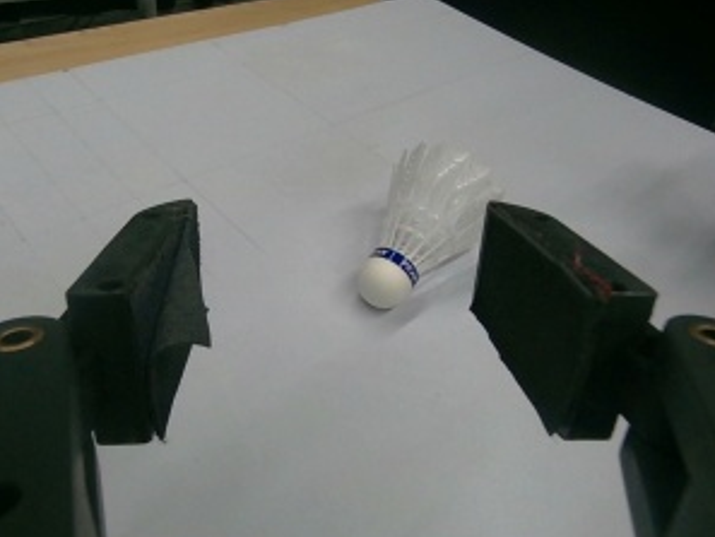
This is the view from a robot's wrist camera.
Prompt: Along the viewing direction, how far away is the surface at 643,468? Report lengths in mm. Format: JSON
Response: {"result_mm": 72}

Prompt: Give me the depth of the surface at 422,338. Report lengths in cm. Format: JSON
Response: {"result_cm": 24.6}

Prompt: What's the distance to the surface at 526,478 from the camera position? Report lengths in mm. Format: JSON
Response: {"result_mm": 206}

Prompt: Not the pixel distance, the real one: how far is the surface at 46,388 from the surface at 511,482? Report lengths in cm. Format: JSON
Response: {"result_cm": 18.4}

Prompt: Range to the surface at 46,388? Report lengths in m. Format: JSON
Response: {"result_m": 0.063}

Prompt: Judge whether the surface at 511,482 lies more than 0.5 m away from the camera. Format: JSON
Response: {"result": false}

